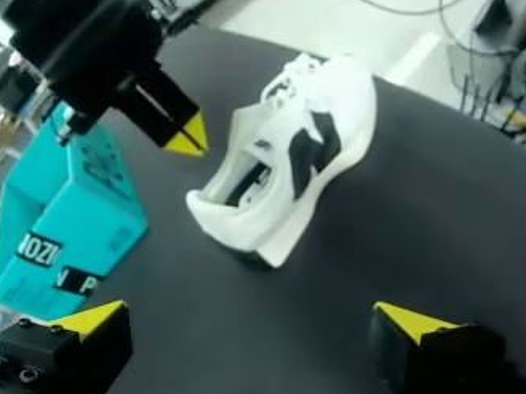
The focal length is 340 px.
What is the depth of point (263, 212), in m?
0.332
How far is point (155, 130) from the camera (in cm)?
24.8
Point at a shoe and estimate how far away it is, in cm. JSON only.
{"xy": [309, 128], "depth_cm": 35.1}
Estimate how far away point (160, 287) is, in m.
0.446
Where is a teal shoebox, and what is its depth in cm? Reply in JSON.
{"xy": [71, 220], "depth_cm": 43.7}
